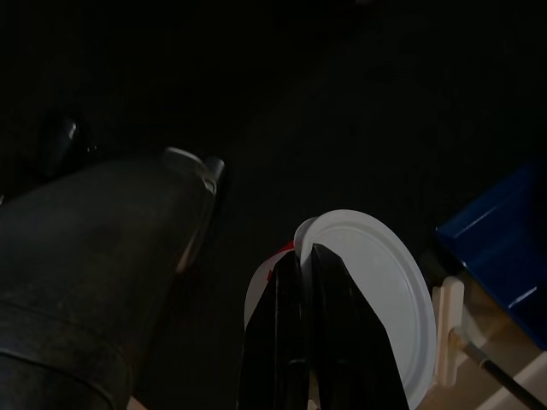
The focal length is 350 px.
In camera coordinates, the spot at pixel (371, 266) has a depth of 5.4 in.
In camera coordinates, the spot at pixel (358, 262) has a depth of 5.3 in.
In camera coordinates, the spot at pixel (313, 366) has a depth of 3.1 in.
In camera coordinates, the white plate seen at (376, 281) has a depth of 5.4 in.
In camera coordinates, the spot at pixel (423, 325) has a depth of 5.4 in.
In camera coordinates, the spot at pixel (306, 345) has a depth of 2.8 in.
